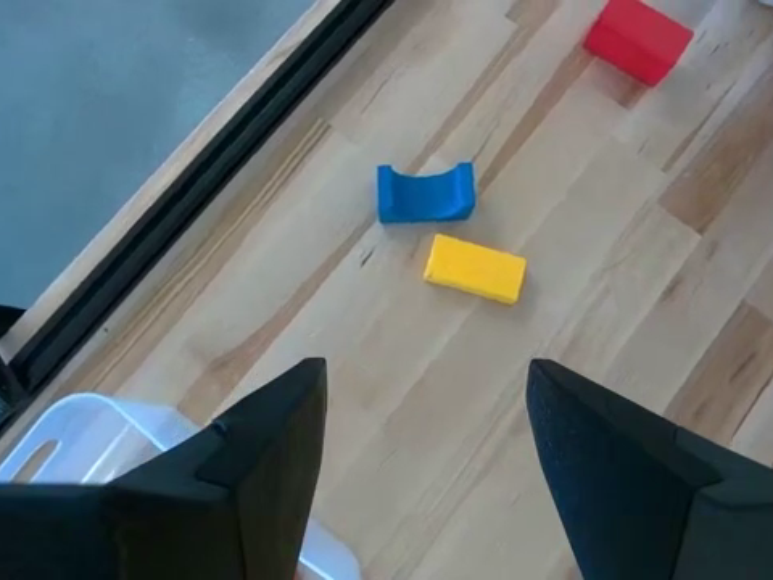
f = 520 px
Which way should a wrist camera swing, left or right, to re-center its view from the red block @ (636, 39) to the curved blue block @ (434, 198)?
left
For someone being photographed and looking back at this camera, is the red block @ (636, 39) on their right or left?
left
